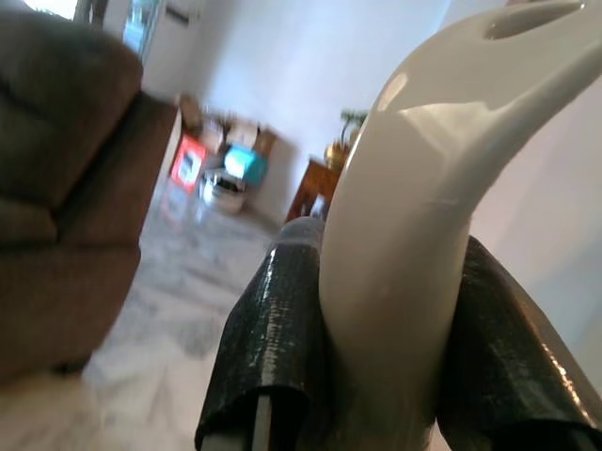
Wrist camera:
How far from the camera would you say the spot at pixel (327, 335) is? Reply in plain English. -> The estimated depth of the spot at pixel (327, 335) from the camera is 0.060 m.
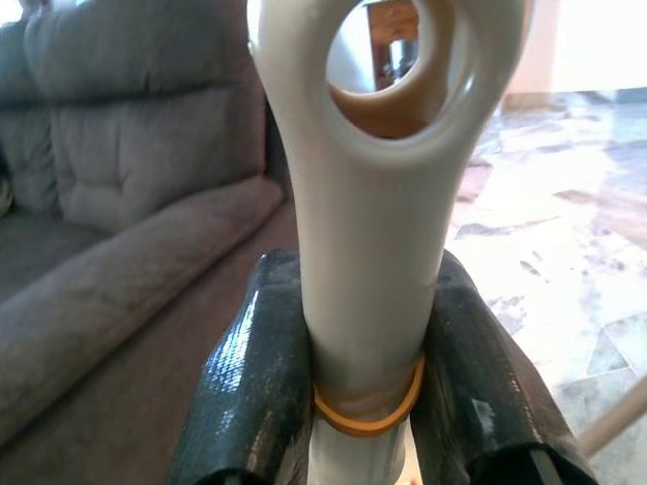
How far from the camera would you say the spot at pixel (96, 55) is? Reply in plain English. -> The estimated depth of the spot at pixel (96, 55) from the camera is 0.871 m.
